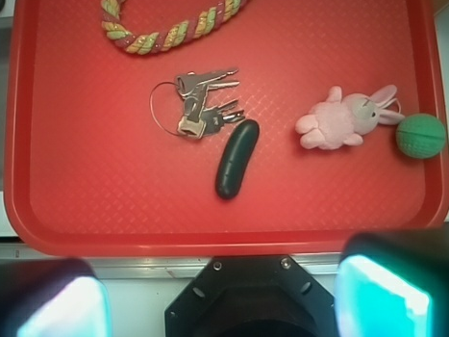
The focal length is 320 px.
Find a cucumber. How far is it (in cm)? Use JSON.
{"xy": [236, 158], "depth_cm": 27.3}
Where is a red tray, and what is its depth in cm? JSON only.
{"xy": [222, 220], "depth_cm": 28.8}
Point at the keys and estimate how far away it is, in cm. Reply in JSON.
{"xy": [202, 106], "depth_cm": 28.5}
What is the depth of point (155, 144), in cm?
29.2
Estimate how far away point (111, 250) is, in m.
0.28
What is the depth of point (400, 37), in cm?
30.4
